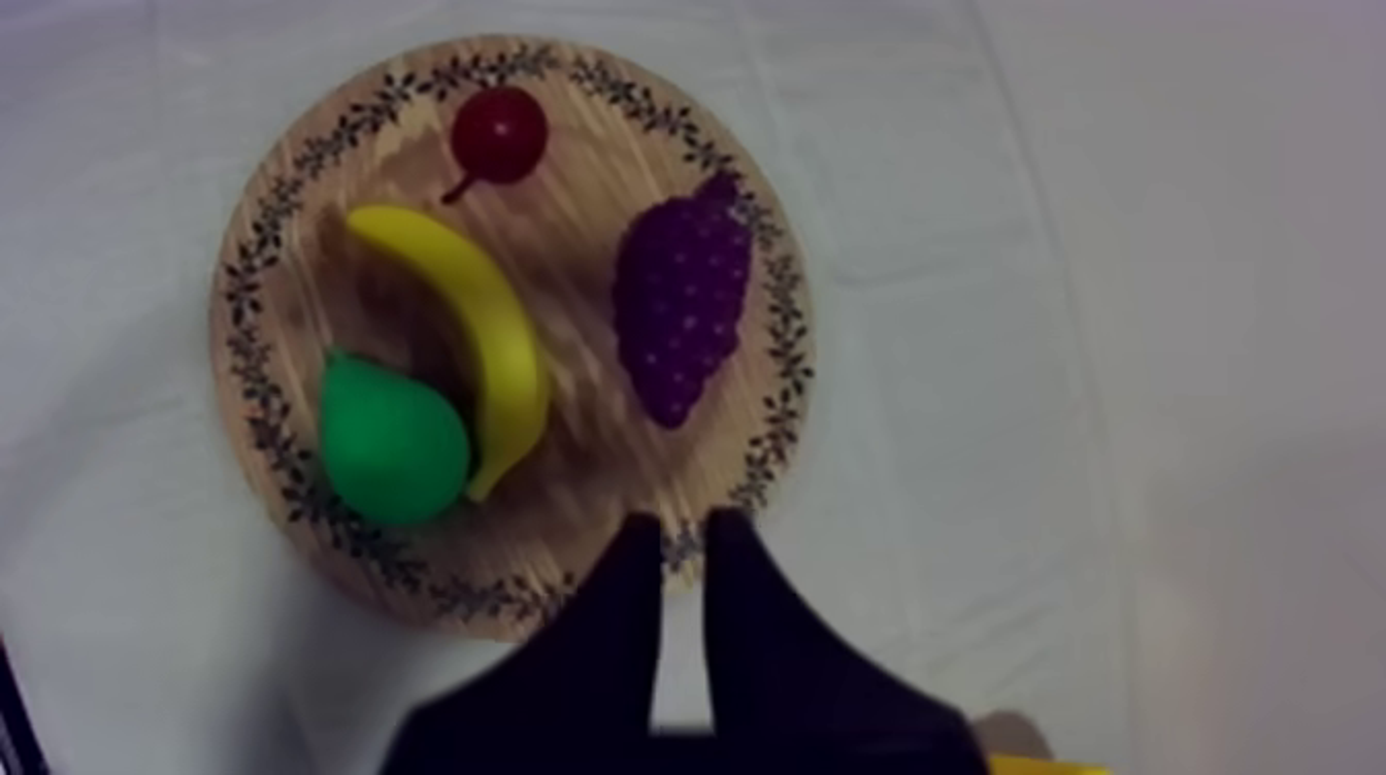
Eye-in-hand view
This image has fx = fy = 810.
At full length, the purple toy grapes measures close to 113 mm.
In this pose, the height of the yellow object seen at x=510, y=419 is 32 mm.
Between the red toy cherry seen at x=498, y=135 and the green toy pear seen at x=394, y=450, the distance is 152 mm.
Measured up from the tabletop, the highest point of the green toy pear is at 51 mm.
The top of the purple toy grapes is 49 mm above the tabletop.
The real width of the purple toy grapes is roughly 64 mm.
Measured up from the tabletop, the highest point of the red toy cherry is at 38 mm.
